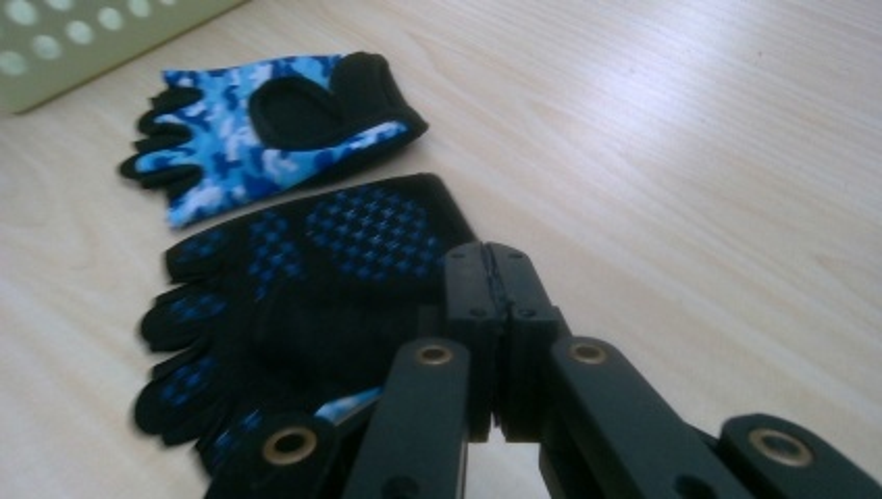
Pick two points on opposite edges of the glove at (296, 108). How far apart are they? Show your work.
Real size ~ 12.5 cm
Edges: (121, 165), (392, 78)
Apparent size = sqrt((392 - 121)**2 + (165 - 78)**2) = 285 px
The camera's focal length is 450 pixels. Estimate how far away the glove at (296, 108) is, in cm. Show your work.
Distance from the camera = focal length * real size / apparent size = 450 * 12.5 / 285 = 19.7 cm
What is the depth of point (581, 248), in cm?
19.0
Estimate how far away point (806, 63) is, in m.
0.28
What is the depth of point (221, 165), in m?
0.19
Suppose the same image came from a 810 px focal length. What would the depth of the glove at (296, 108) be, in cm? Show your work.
Distance from the camera = focal length * real size / apparent size = 810 * 12.5 / 285 = 35.5 cm
